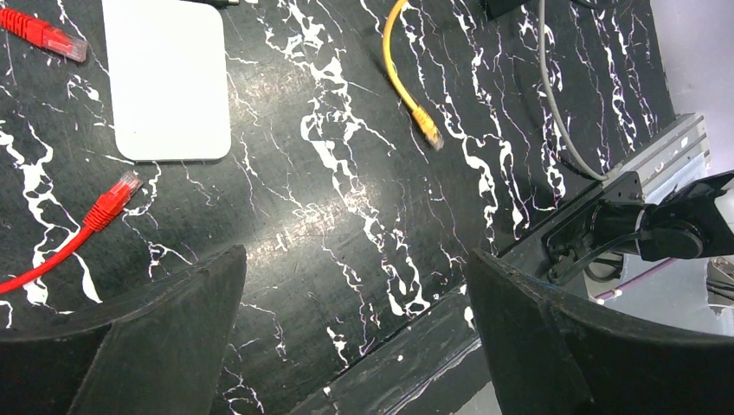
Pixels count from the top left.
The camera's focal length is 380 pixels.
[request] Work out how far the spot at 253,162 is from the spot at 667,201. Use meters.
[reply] 0.417 meters
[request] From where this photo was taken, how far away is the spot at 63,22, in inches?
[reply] 9.2 inches
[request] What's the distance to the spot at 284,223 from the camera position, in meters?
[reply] 0.305 meters
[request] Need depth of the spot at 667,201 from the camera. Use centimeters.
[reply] 38.6 centimeters
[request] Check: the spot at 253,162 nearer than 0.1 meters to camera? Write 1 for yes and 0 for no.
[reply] 0
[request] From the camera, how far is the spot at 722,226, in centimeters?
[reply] 34.4 centimeters
